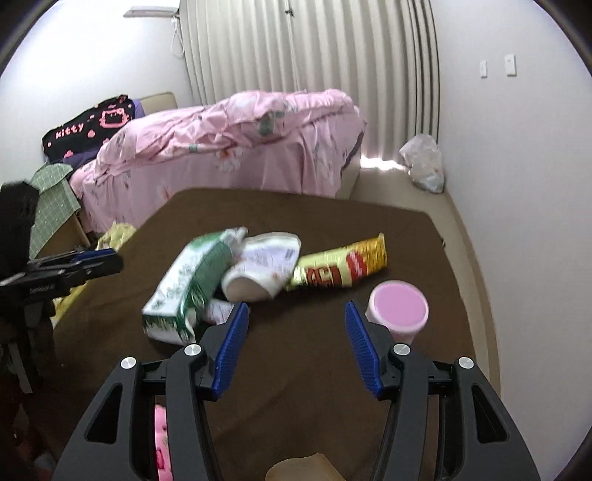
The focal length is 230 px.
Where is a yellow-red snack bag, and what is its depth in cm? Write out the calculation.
Pixel: (340, 268)
Opposite edges: (330, 249), (341, 287)
Size in pixels = √((341 - 330)² + (287 - 249)²) = 40 px
Physical size ≈ 4.7 cm
Distance from the camera = focal length × physical size / size in pixels = 230 × 4.7 / 40 = 27.0 cm
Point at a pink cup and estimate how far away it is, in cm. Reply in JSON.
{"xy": [398, 308], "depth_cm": 15.7}
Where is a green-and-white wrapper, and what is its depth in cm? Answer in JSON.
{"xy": [184, 284], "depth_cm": 19.7}
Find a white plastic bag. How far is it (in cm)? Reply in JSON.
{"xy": [423, 163], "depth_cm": 143.1}
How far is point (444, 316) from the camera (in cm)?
21.8
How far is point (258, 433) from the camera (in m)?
0.14
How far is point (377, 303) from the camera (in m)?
0.16
